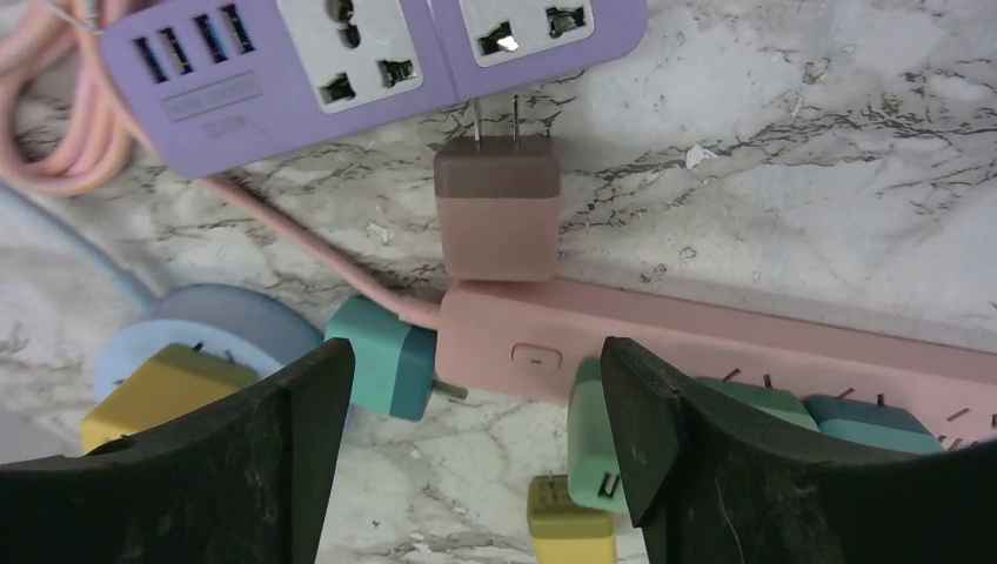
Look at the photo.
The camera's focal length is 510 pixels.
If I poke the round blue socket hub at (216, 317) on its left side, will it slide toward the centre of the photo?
Yes
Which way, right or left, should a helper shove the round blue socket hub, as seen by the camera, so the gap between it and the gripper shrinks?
Right
